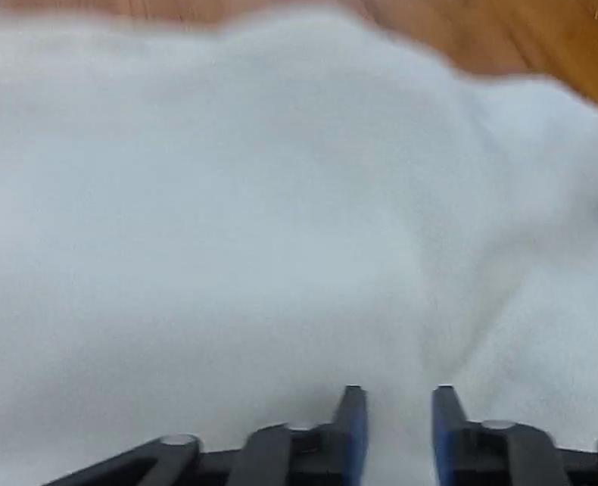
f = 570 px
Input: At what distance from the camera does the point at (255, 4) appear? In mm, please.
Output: Approx. 325 mm
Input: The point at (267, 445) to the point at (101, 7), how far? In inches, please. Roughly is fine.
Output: Approx. 11 in
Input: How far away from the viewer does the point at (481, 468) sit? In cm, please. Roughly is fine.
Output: Approx. 9 cm
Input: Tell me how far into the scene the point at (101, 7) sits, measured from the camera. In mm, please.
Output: Approx. 296 mm
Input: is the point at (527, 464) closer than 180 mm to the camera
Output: Yes
